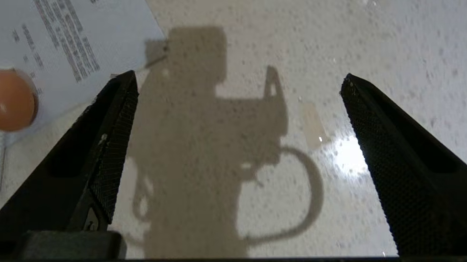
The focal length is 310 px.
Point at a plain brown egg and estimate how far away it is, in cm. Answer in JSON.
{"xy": [6, 99], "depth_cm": 27.1}
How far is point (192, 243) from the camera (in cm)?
27.1
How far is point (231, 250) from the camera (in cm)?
26.4
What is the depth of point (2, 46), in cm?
31.1
